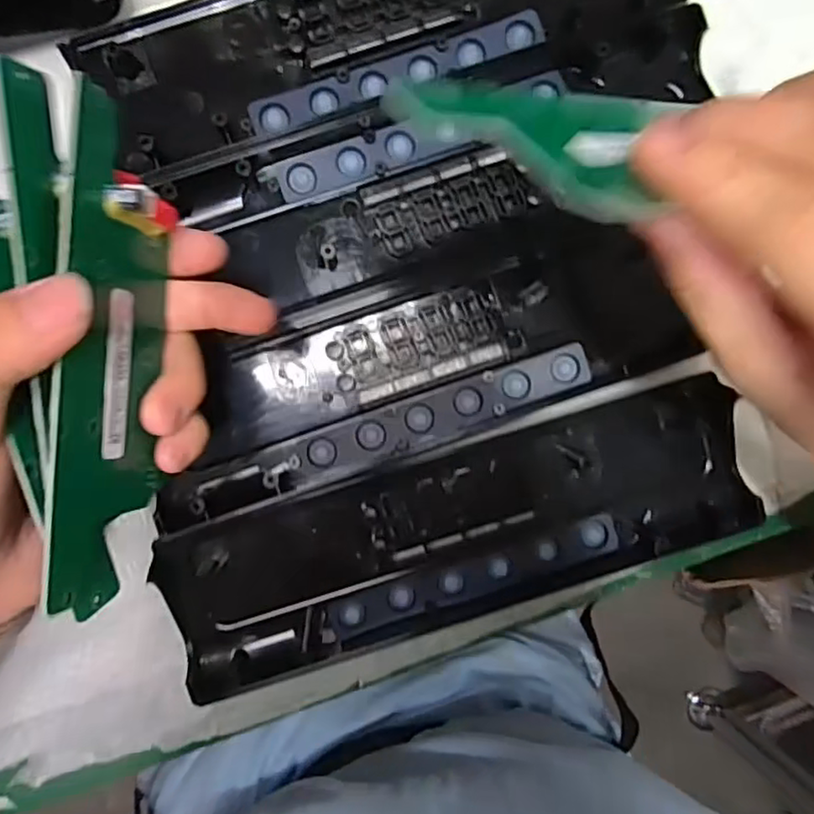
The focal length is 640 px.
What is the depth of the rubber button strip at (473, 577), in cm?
27.6
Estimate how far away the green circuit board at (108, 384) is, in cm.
18.5
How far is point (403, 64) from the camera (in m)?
0.266
